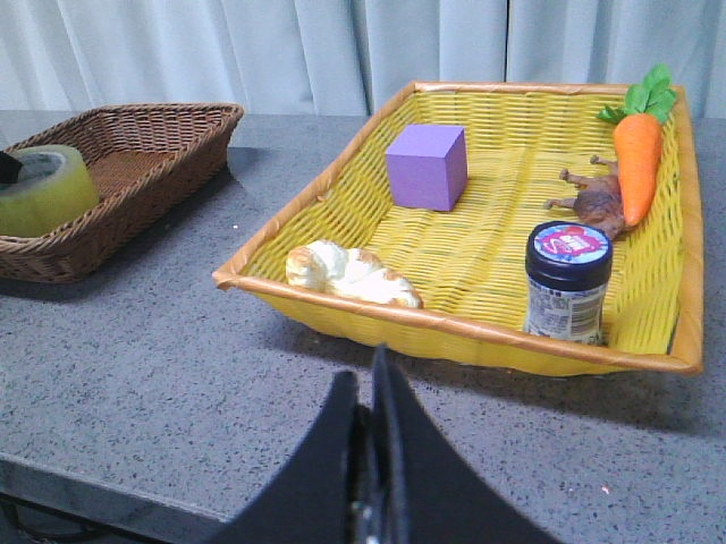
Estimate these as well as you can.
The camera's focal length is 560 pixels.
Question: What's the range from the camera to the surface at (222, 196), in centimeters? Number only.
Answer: 63.6

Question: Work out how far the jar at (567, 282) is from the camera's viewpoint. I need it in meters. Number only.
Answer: 0.318

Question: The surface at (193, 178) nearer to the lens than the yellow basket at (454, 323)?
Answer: No.

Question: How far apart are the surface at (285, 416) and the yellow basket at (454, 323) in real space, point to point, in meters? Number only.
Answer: 0.125

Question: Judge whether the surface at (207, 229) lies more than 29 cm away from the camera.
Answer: Yes.

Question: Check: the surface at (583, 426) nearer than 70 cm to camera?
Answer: Yes.

